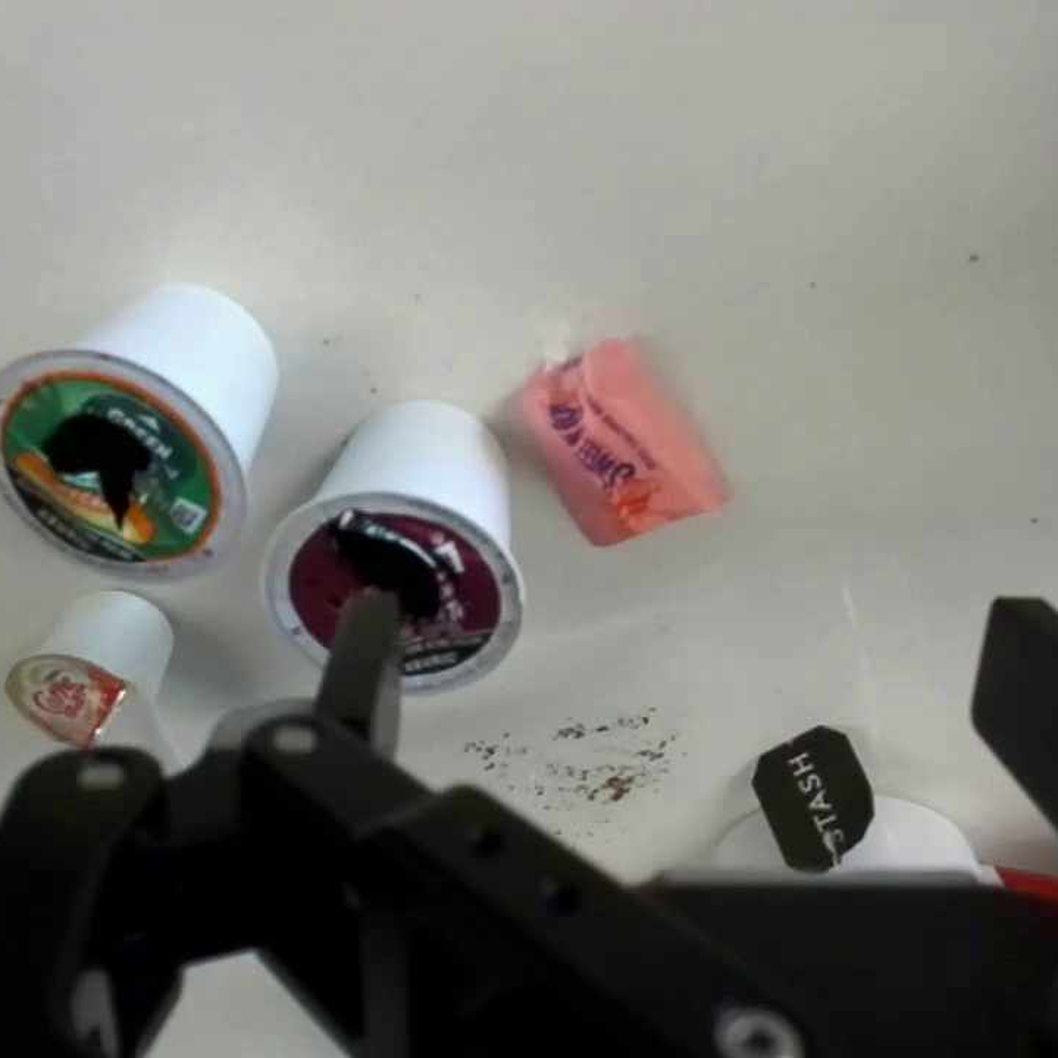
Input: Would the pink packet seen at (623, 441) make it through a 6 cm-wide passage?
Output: yes
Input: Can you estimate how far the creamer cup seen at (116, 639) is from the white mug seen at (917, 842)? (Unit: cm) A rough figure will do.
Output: approximately 21 cm
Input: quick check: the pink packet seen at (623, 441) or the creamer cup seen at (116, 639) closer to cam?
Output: the pink packet
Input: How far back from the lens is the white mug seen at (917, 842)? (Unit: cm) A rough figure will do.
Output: approximately 28 cm
